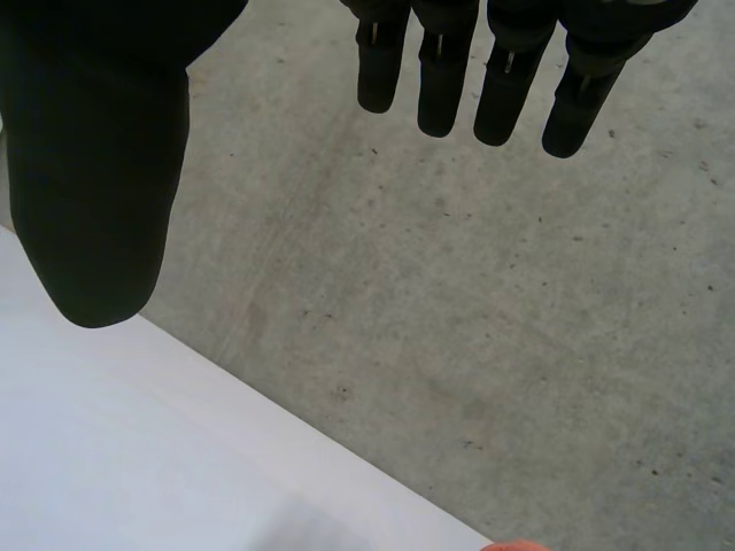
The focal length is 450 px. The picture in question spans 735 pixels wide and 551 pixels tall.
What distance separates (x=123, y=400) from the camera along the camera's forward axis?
1.756ft

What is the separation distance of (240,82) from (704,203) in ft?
2.341

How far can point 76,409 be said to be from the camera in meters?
0.479

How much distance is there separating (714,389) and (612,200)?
289 mm

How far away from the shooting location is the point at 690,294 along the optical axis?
2.000 ft

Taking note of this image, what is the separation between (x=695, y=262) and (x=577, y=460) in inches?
12.60

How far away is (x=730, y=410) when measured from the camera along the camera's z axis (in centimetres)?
60.0

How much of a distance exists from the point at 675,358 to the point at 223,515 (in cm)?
60.3

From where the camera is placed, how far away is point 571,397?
0.642m

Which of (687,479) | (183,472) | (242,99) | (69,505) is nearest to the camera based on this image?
(69,505)

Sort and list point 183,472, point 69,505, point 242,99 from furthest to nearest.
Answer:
1. point 242,99
2. point 183,472
3. point 69,505

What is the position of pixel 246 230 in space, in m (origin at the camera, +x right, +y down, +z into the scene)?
(-0.192, -0.068, 0.744)

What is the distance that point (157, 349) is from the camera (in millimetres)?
699

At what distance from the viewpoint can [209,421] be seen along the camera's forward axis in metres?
0.585

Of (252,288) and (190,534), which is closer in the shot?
(190,534)

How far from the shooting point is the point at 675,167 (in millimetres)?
613

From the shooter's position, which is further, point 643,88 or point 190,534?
point 643,88

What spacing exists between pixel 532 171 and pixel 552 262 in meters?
0.134

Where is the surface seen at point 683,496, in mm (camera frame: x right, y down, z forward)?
(438, 308, 613)

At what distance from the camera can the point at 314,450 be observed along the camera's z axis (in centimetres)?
65.2

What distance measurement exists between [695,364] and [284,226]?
2.046ft

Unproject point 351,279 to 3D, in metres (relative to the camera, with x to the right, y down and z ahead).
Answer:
(-0.018, 0.012, 0.708)

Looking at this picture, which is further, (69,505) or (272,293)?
(272,293)
